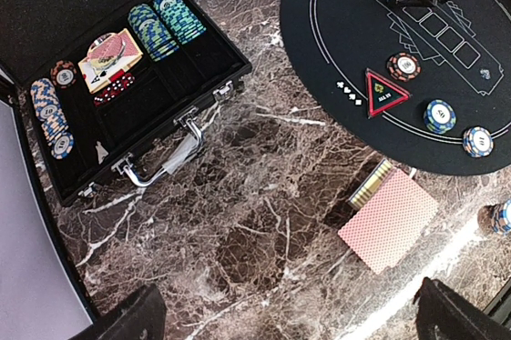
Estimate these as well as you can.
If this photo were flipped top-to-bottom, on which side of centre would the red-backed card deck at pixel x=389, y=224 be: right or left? Right
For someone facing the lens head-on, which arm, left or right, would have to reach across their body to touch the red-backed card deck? Right
